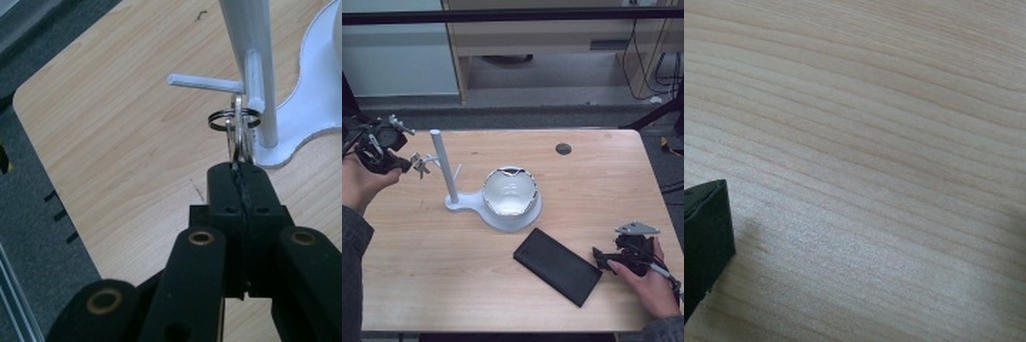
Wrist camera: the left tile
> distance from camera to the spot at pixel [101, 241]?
around 14.7 inches
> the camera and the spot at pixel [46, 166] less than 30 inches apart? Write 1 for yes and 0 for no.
1
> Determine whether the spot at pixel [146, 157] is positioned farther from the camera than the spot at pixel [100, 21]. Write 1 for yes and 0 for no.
0
